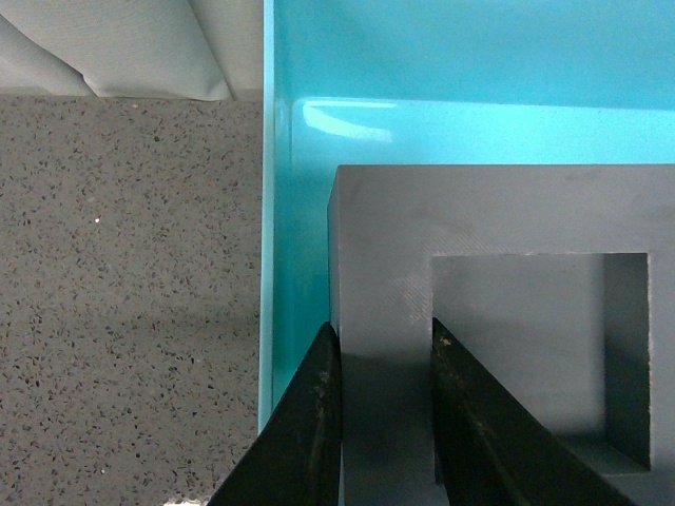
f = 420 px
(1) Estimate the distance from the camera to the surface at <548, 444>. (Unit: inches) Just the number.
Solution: 2.5
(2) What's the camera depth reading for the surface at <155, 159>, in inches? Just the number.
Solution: 9.7
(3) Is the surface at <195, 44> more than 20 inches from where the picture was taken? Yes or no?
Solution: no
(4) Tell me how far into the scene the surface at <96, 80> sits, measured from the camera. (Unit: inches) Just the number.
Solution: 8.9
